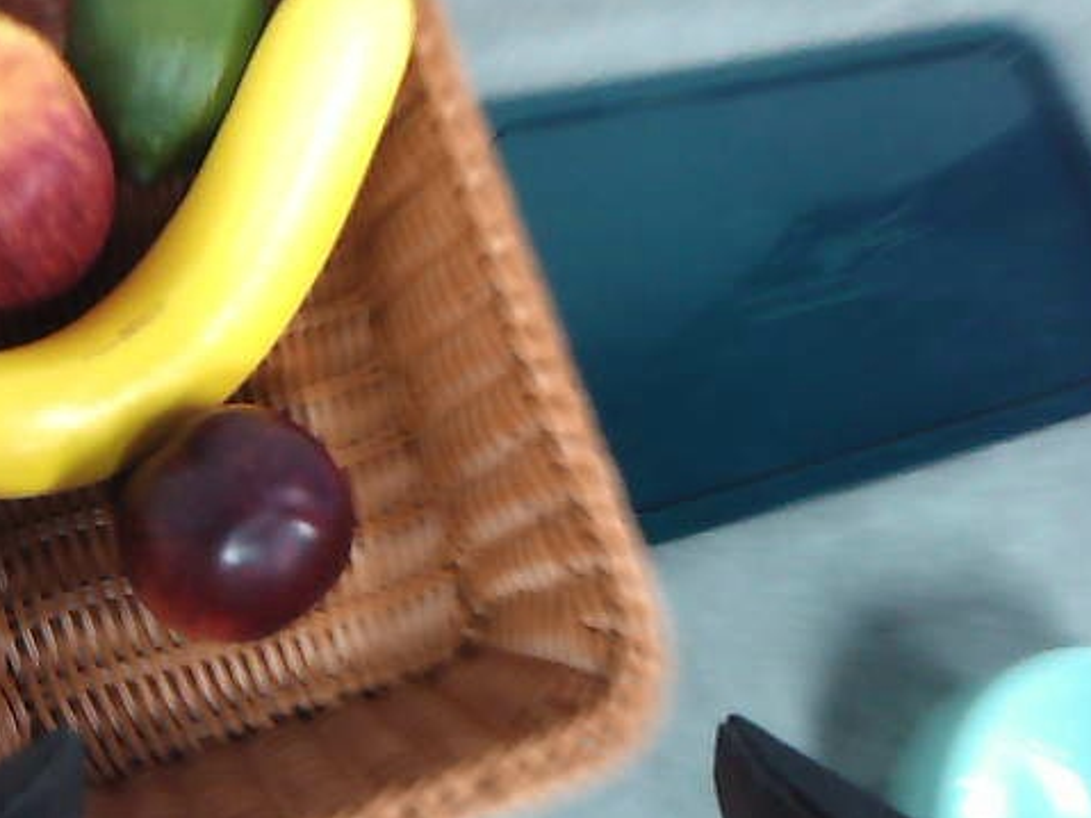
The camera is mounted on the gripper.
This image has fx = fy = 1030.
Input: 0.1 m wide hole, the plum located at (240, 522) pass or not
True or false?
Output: true
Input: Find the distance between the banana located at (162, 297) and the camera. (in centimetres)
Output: about 27.6 cm
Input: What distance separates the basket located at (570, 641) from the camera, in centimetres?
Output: about 27.8 cm
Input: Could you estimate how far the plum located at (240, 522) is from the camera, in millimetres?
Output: about 244 mm
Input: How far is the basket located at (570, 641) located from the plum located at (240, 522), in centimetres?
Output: about 9.6 cm
